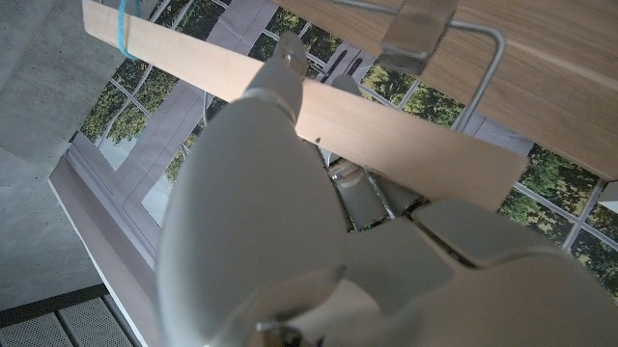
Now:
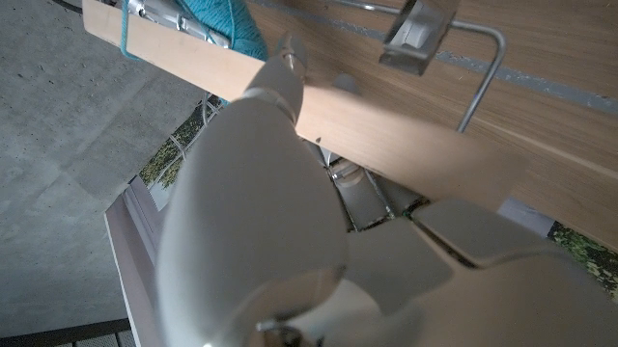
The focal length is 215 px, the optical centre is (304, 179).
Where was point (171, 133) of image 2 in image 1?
[110, 76]
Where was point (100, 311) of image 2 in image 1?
[78, 279]
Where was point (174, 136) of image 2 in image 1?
[115, 79]
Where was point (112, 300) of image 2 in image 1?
[88, 267]
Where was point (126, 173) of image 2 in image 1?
[63, 130]
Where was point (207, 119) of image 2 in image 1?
hidden
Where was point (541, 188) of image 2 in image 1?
[530, 109]
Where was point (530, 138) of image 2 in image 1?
[534, 49]
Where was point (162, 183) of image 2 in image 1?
[112, 138]
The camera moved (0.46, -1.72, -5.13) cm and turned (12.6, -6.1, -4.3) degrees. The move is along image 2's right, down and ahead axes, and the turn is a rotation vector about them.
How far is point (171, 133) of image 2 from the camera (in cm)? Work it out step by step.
Match in image 1: (110, 76)
Lens distortion: small, but non-square pixels can throw off triangulation
Depth ≈ 92.5 cm
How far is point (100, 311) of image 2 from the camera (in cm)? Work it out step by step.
Match in image 1: (78, 279)
Lens distortion: small, but non-square pixels can throw off triangulation
Depth ≈ 120.1 cm
